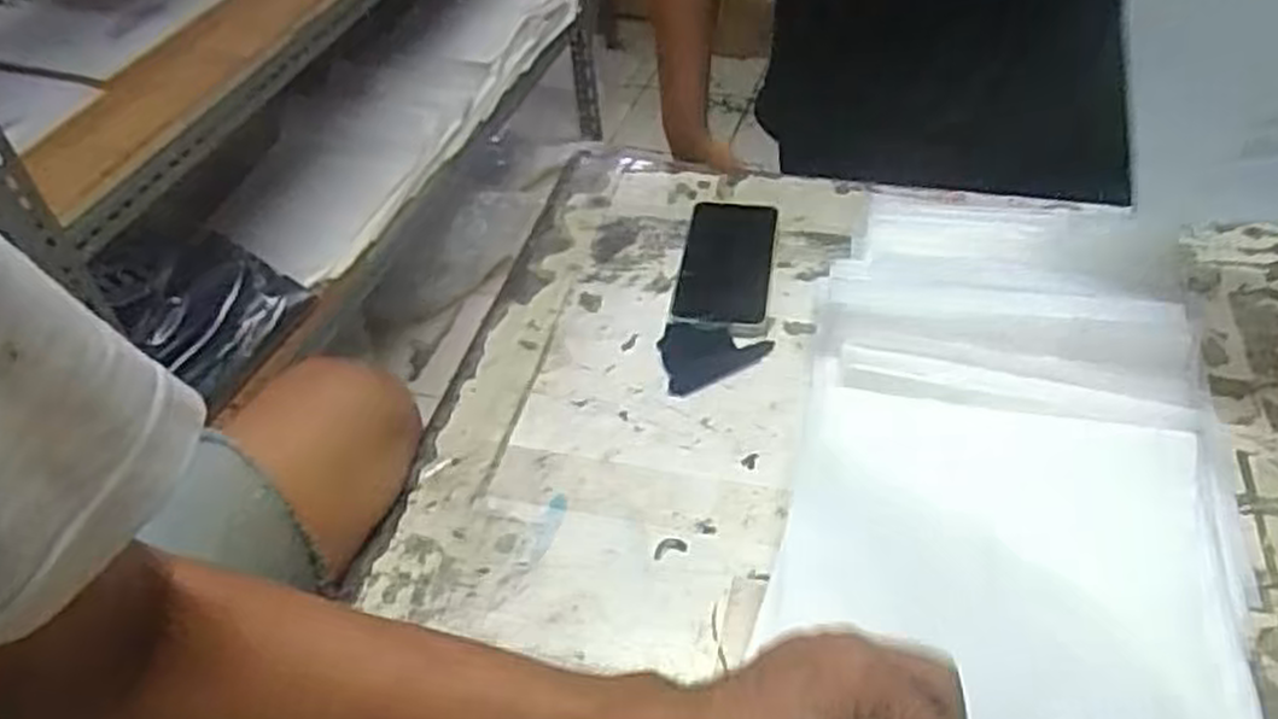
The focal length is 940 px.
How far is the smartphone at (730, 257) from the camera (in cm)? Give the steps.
Opposite edges: (732, 203), (716, 326)
Real size across the view ~ 10.6 cm
Size in the image = sqrt((732 - 716)**2 + (326 - 203)**2) = 124 px
Depth = focal length * real size / size in the image = 940 * 10.6 / 124 = 80.4 cm
